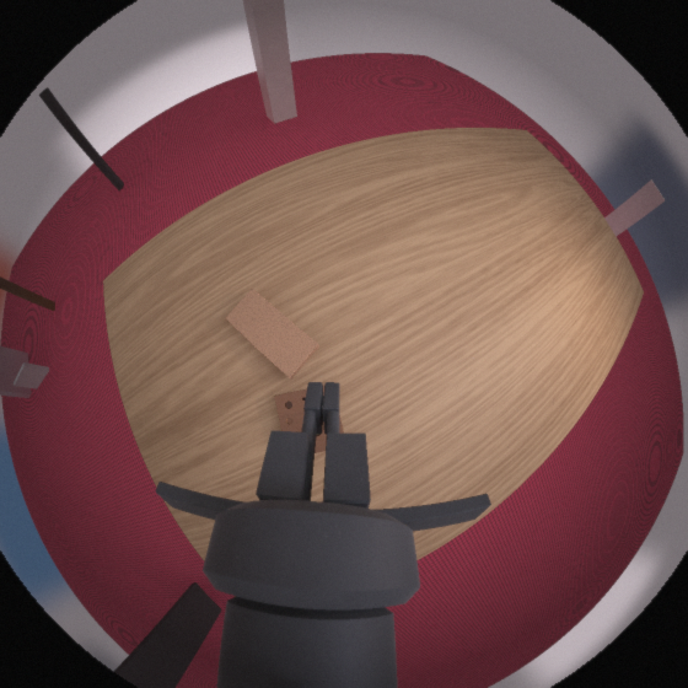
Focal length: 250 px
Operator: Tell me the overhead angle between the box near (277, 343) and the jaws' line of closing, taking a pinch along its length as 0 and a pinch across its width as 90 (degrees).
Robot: 39
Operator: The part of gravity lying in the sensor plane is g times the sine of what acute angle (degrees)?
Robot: 11
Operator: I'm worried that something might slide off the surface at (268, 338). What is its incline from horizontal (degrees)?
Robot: 0
